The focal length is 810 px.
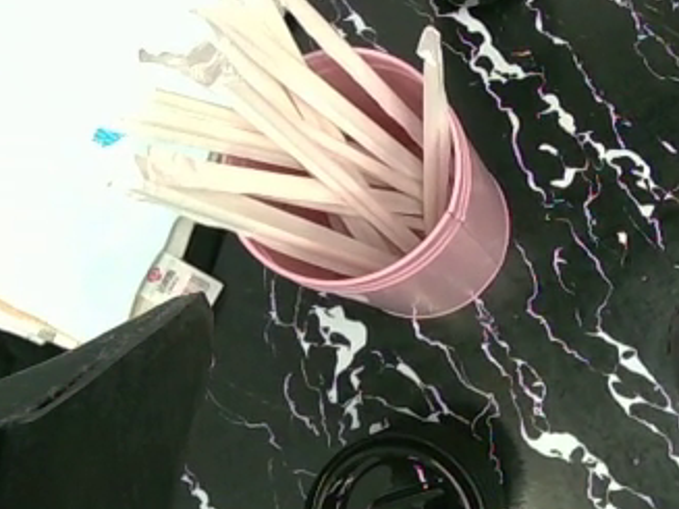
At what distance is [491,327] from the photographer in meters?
0.465

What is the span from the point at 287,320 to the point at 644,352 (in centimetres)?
21.2

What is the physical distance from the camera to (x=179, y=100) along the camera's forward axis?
32.9 cm

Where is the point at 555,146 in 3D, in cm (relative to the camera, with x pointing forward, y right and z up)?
(46.8, 12.8, 6.4)

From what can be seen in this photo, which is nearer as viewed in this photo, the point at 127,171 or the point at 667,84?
the point at 127,171

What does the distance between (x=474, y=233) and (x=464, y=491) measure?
12.1cm

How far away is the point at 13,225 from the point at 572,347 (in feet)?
1.146

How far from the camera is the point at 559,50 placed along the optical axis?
476 mm

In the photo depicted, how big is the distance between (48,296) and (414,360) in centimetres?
22.7

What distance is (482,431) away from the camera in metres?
0.457

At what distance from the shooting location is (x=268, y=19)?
0.315 m

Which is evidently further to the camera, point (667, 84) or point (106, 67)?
point (106, 67)

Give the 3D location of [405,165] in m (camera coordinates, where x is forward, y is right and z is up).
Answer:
(0.398, 0.033, 0.044)

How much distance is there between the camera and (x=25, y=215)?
53.0 cm

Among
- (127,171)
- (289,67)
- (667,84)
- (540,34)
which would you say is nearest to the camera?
(127,171)

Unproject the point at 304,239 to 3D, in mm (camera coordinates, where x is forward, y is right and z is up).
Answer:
(359, -14, 7)

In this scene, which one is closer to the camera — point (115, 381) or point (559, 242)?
point (115, 381)

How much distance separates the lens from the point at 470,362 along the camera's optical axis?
466 mm

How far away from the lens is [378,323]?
19.17 inches

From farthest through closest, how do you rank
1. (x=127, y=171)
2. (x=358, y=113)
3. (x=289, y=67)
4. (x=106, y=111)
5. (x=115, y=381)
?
(x=106, y=111) > (x=358, y=113) > (x=289, y=67) > (x=127, y=171) > (x=115, y=381)

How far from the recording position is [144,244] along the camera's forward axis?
0.512 metres

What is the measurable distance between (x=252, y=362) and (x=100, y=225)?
0.413ft
